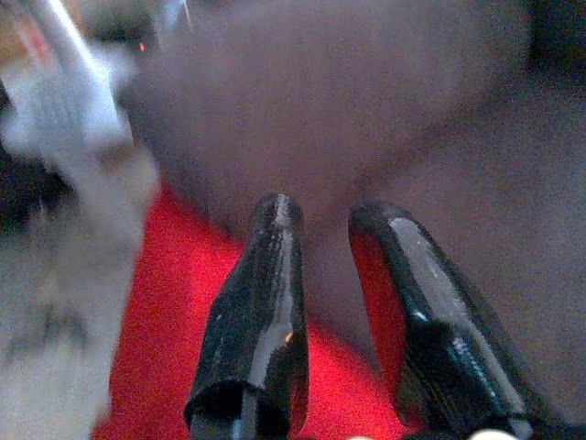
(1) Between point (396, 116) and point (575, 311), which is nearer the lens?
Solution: point (575, 311)
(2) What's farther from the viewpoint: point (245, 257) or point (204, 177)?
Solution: point (204, 177)
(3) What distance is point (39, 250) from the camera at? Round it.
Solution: 92 cm
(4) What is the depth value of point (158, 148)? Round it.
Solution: 36 cm
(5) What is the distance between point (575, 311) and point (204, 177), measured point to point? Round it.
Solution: 34 cm
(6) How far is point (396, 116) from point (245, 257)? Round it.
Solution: 36 cm
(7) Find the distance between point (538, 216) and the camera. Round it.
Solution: 37 cm
